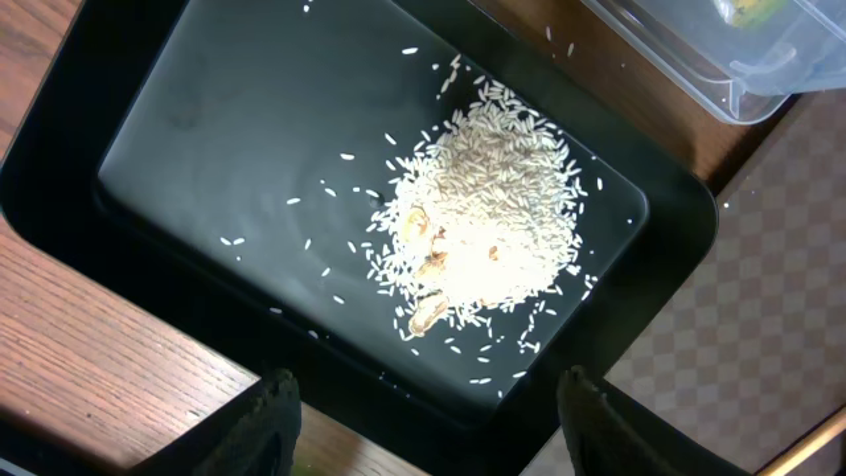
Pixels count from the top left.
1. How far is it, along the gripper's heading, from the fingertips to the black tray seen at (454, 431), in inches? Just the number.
4.0
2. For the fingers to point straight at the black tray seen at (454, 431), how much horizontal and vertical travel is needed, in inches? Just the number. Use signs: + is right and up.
(+0.6, -5.3)
